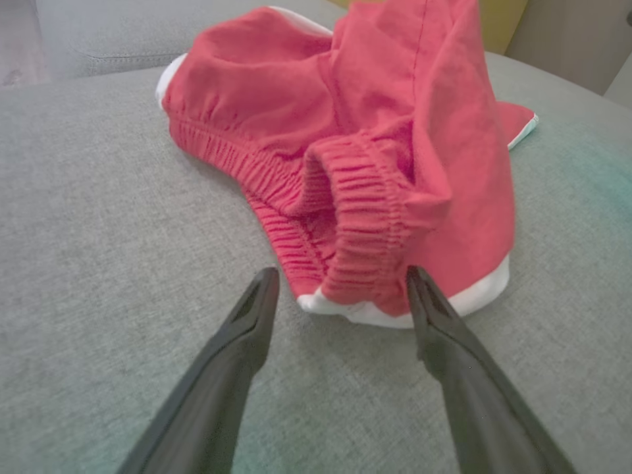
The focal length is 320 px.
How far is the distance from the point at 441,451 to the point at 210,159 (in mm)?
157

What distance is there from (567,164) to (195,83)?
262 mm

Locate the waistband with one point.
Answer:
(360, 217)

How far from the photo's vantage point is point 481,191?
147mm

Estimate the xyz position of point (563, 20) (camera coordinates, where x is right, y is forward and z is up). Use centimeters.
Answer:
(54.3, 66.3, 47.8)

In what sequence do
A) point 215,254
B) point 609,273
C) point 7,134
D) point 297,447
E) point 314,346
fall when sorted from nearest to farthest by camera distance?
point 297,447, point 314,346, point 215,254, point 609,273, point 7,134

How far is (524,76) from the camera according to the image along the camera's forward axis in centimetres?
39.7

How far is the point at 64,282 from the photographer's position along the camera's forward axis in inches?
4.70

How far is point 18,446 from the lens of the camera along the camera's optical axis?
0.09 meters

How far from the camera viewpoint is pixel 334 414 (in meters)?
0.10

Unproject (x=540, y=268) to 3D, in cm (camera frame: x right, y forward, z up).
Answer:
(11.4, 15.3, -1.6)

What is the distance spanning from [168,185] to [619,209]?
285 mm

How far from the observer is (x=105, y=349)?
105 mm

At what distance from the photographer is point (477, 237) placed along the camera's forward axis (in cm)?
13.8

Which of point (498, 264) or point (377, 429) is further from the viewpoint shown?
point (498, 264)

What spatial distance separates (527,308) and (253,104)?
0.518ft

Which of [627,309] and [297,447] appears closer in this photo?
[297,447]

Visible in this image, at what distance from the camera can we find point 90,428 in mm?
90
